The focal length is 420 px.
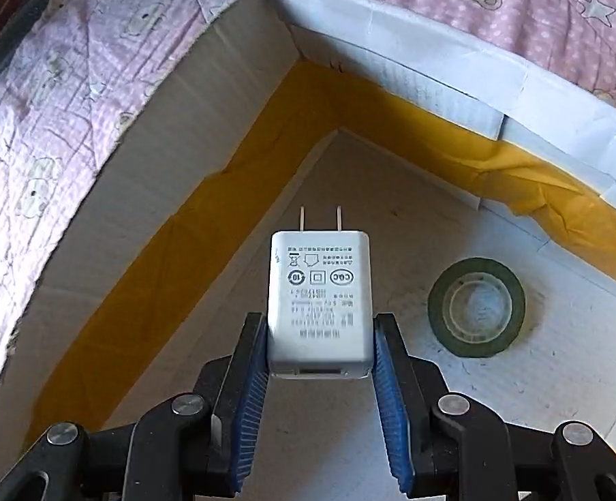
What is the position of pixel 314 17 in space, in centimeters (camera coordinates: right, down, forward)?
(0.2, -7.7, 12.3)

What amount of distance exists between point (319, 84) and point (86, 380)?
0.556ft

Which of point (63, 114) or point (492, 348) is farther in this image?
point (63, 114)

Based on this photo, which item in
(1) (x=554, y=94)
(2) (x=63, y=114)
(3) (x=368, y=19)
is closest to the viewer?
(1) (x=554, y=94)

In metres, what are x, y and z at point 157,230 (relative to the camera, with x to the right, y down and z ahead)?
(-0.058, -0.007, 0.154)

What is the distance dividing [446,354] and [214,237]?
0.124m

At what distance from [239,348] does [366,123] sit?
12.7 cm

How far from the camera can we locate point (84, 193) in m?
0.116

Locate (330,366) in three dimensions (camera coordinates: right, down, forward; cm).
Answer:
(0.6, 3.1, 11.0)

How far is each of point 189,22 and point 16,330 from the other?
272mm

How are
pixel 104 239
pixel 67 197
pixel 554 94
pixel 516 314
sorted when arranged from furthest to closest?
pixel 67 197 → pixel 516 314 → pixel 104 239 → pixel 554 94

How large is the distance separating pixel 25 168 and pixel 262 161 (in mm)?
273

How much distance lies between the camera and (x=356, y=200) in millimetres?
219

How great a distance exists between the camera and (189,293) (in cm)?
19.7

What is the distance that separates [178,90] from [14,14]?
1.772 feet

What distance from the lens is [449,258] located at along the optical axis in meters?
0.201

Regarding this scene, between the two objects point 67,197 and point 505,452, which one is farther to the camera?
point 67,197

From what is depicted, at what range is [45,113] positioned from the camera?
0.323 meters

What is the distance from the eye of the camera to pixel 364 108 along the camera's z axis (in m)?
0.172

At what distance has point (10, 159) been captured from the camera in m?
0.328

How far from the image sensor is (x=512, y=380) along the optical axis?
0.180m

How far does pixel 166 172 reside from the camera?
0.465 ft

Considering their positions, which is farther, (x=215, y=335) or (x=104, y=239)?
(x=215, y=335)
